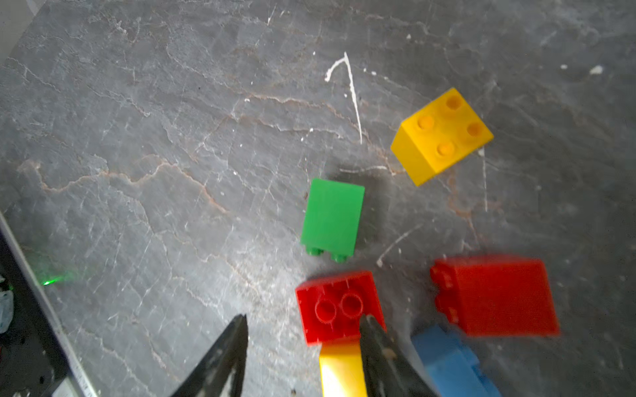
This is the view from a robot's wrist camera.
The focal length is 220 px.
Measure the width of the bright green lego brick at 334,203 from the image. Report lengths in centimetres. 3.1
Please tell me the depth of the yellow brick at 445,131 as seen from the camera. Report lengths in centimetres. 11.4
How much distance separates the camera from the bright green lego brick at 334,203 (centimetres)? 13.0
